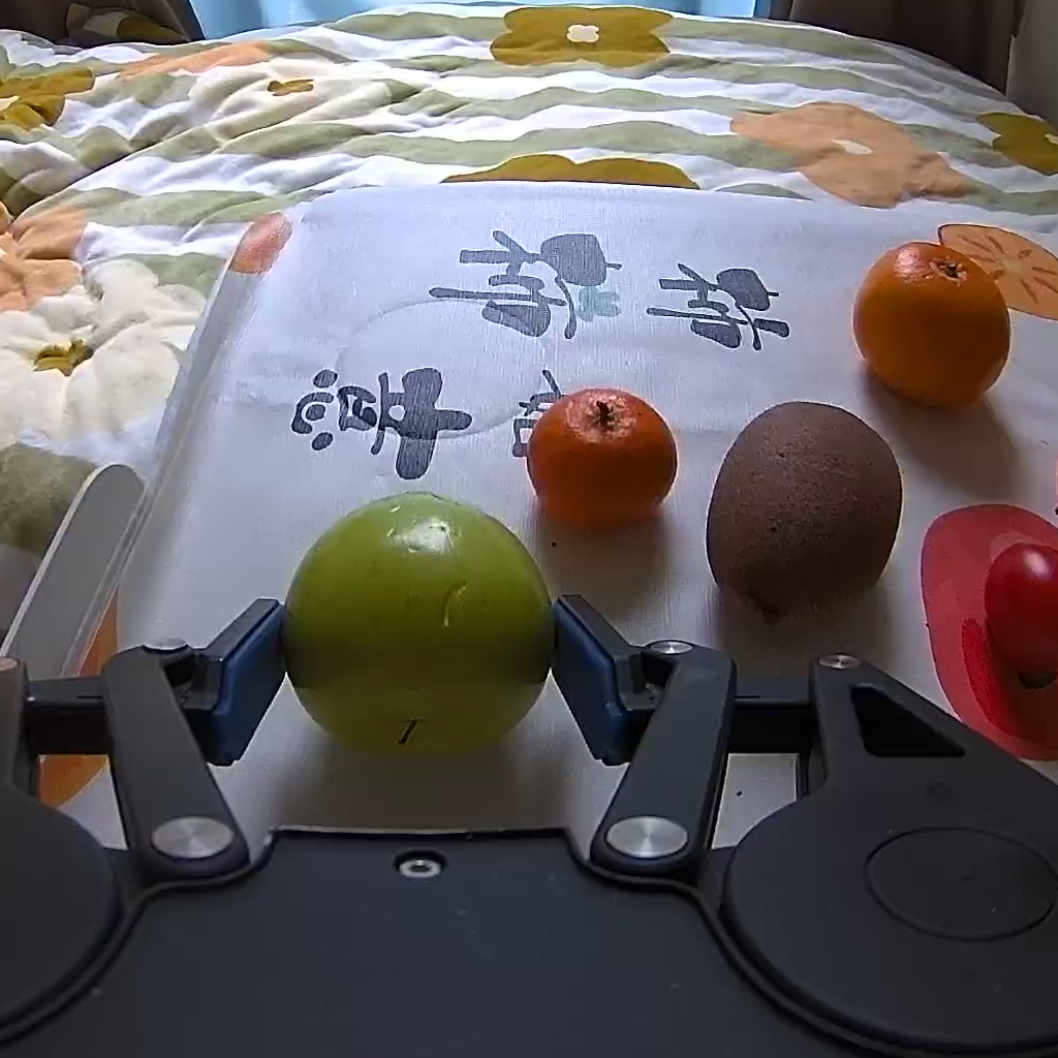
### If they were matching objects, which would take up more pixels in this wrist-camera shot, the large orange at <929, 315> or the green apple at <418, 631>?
the green apple

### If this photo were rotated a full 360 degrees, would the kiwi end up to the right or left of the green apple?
right

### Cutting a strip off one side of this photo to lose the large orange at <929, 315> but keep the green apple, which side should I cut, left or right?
right

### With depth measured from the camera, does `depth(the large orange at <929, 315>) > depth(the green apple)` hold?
yes

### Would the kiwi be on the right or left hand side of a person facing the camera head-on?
left

